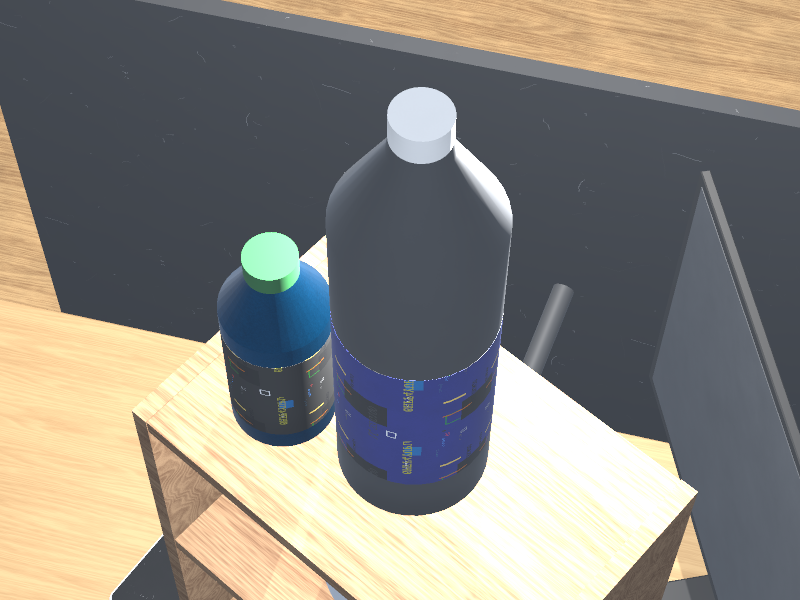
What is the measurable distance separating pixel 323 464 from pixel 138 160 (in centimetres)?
96.5

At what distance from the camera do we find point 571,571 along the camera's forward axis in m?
0.987

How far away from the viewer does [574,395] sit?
2.118 metres

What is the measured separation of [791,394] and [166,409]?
44.20 inches

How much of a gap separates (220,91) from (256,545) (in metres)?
0.720

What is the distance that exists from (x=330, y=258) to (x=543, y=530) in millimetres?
250

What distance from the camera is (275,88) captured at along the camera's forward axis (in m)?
1.757

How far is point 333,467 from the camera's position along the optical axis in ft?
3.347

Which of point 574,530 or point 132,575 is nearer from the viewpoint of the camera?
point 574,530

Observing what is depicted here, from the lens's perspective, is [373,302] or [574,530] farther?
[574,530]

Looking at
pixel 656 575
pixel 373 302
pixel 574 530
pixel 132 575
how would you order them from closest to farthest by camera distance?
1. pixel 373 302
2. pixel 574 530
3. pixel 656 575
4. pixel 132 575

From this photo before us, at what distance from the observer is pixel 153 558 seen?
67.16 inches

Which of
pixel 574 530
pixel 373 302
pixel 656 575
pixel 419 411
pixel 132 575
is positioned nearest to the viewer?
pixel 373 302

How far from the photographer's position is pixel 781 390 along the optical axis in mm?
1284

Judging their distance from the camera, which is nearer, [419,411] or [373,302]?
[373,302]

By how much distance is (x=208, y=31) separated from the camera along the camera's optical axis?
5.600ft

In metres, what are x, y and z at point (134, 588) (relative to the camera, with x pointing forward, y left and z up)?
(1.689, 0.254, -0.276)

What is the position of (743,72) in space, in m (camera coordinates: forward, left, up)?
(2.998, -0.583, 0.386)

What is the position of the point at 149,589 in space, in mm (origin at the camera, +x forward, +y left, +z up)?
(1689, 239, -277)

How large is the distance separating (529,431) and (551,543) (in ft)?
0.236

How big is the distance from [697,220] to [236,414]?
53.1cm

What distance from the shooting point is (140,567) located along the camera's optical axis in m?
1.701

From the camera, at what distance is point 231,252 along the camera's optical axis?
203.4 cm
